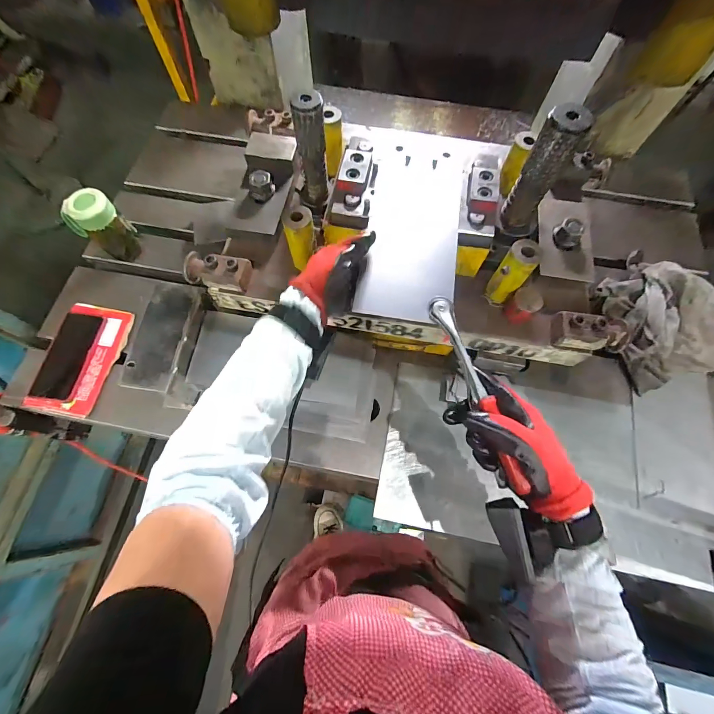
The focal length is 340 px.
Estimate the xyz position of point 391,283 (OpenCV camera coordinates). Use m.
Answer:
(0.043, -0.092, 0.434)

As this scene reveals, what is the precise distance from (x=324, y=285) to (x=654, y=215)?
34.55 inches

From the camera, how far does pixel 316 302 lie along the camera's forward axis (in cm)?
38.9

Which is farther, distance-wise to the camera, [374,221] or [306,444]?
[306,444]

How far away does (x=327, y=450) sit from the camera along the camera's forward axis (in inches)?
22.13

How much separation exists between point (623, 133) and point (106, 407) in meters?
1.202

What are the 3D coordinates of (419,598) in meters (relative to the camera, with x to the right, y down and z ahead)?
(0.079, 0.307, 0.438)

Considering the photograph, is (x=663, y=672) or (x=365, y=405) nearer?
(x=365, y=405)

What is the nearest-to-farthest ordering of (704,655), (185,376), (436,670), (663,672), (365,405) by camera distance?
1. (436,670)
2. (185,376)
3. (365,405)
4. (663,672)
5. (704,655)

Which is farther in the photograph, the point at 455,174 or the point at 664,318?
the point at 664,318

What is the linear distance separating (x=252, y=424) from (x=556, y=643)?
339 millimetres

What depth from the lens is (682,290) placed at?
2.009 feet

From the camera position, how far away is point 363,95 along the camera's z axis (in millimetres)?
1224

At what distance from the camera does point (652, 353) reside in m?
0.598

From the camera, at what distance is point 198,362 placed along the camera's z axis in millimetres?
529

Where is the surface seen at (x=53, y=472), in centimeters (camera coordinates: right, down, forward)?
(-89.6, 34.0, 101.5)

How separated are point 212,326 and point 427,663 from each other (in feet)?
1.595

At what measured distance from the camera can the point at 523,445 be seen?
0.310 m

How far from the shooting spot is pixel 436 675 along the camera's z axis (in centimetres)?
21.3

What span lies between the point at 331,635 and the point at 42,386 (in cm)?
66.0

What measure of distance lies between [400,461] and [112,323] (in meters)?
0.577

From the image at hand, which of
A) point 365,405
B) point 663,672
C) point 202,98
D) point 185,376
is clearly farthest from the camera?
point 202,98

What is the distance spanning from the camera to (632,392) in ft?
1.977
